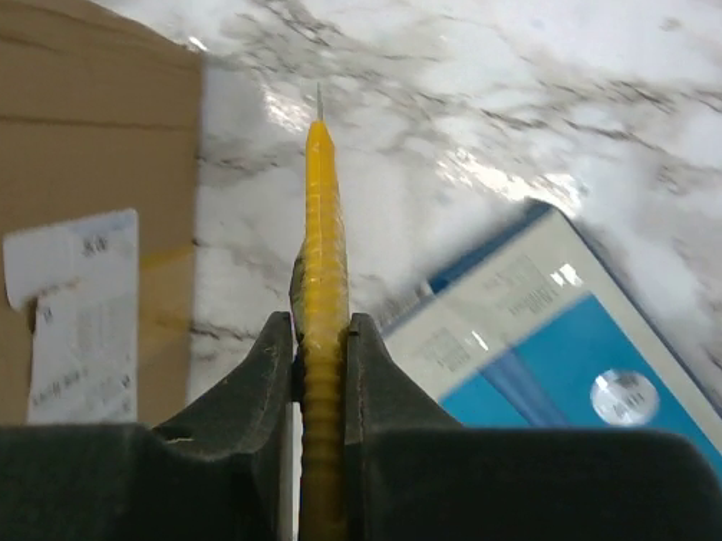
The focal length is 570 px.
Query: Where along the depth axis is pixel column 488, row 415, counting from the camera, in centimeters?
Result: 27.8 cm
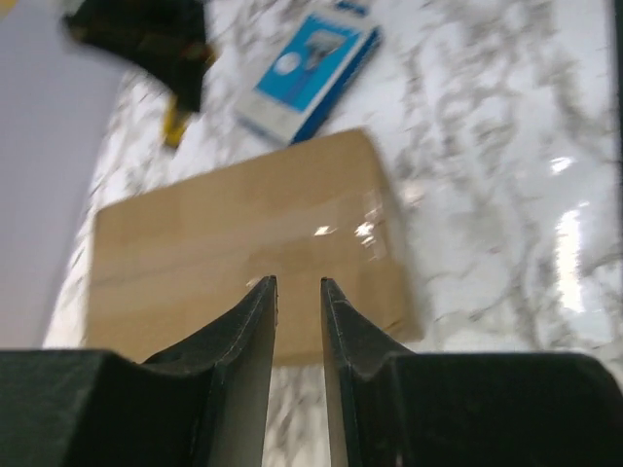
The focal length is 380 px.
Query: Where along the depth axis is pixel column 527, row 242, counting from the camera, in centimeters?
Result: 37.5 cm
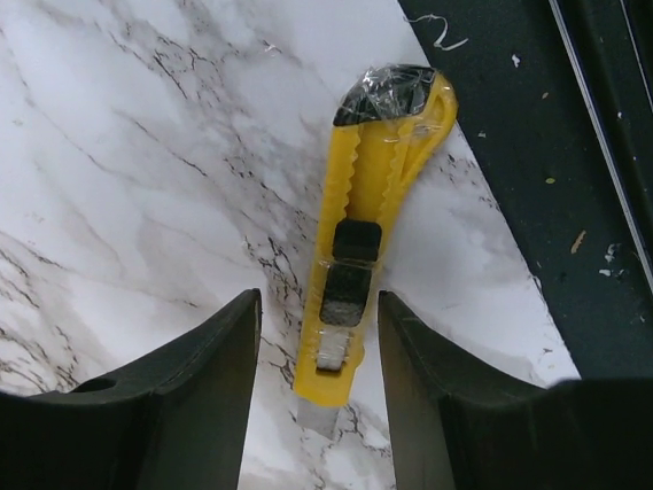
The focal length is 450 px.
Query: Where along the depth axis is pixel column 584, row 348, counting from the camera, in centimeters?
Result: 17.0 cm
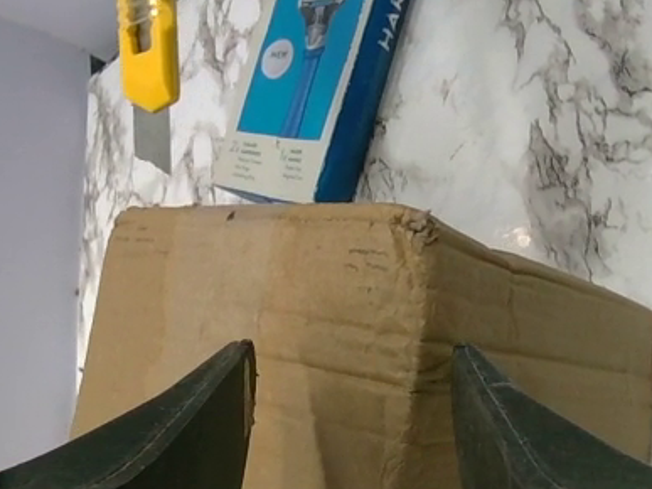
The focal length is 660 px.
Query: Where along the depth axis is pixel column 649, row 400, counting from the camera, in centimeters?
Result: 25.8 cm
